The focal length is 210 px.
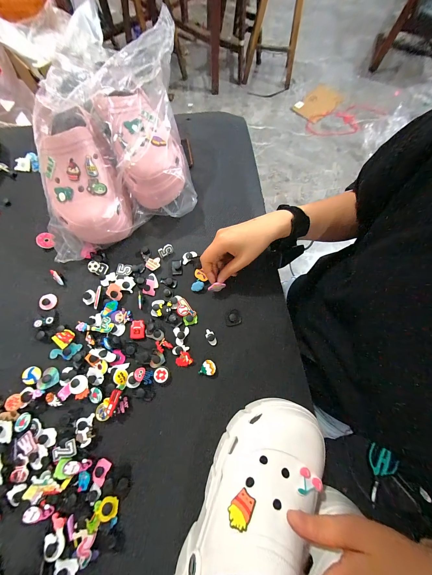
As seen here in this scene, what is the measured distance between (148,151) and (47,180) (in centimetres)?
16.1

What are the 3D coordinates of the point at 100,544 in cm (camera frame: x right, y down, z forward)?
(-14.2, 31.6, 25.4)

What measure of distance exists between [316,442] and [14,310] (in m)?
0.477

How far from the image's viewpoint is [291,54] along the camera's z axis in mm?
1620

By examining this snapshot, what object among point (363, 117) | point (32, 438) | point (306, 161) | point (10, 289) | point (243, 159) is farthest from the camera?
point (363, 117)

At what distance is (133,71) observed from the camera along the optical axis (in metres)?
0.292

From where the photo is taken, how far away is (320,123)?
1636mm

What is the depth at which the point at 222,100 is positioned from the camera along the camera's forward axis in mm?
1629

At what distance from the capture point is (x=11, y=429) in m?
0.283

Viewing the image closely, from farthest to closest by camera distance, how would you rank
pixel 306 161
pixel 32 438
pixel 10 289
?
pixel 306 161
pixel 10 289
pixel 32 438

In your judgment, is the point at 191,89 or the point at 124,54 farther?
the point at 191,89

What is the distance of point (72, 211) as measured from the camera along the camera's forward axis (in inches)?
12.25

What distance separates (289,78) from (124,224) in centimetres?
223.1

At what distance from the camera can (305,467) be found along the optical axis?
0.725 feet

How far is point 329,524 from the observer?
0.620ft

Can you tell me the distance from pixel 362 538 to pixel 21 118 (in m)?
3.030

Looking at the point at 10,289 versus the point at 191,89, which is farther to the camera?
the point at 191,89

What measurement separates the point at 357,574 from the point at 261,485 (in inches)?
3.30

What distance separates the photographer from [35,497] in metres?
0.262

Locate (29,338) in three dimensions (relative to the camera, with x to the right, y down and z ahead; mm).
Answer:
(-293, 80, 324)

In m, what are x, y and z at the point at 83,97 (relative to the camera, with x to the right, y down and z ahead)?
(-0.191, -0.273, 0.297)

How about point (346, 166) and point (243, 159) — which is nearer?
point (243, 159)

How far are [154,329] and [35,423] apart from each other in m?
0.202
